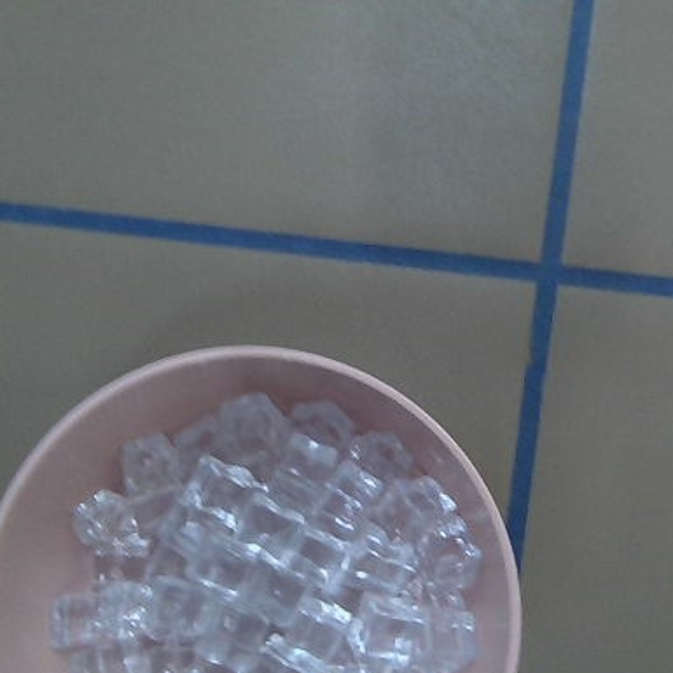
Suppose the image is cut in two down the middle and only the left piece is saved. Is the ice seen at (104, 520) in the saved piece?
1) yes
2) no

1

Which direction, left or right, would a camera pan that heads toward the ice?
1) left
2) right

1

